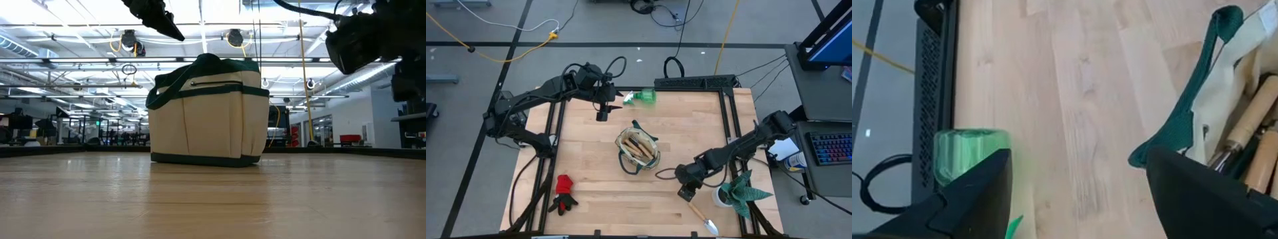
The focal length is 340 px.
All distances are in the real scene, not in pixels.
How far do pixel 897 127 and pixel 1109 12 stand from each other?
4.800ft

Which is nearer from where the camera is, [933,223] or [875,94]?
[933,223]

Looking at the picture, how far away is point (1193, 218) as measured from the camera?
8.2cm

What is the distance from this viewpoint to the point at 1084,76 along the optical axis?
1.480 feet

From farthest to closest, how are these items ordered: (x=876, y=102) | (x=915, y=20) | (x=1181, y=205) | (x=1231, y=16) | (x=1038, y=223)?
(x=915, y=20)
(x=876, y=102)
(x=1038, y=223)
(x=1231, y=16)
(x=1181, y=205)

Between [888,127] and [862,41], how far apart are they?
0.749 metres

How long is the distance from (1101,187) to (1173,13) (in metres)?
0.249

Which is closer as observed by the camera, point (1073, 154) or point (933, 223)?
point (933, 223)

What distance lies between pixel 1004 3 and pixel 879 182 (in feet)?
3.813

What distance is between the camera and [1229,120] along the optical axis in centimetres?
34.8

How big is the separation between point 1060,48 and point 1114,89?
10.5cm

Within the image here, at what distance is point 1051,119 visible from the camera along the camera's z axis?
1.438 ft

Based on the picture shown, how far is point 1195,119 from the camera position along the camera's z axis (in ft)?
0.820

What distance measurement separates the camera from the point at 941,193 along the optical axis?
7.4cm

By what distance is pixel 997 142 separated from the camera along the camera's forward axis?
394mm

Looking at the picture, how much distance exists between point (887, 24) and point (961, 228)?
7.621ft

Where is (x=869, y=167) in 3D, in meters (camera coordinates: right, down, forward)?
(-0.927, 0.230, 1.573)

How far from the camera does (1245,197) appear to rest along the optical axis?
73 mm

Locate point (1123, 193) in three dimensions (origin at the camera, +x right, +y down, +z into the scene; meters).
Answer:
(0.062, 0.079, 0.379)

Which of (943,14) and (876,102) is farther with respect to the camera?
(876,102)

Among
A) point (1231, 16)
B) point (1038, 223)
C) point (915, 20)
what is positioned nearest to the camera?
point (1231, 16)

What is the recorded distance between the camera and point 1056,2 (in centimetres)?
51.9

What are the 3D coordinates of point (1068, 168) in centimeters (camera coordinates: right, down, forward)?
(0.4, 5.8, 40.7)
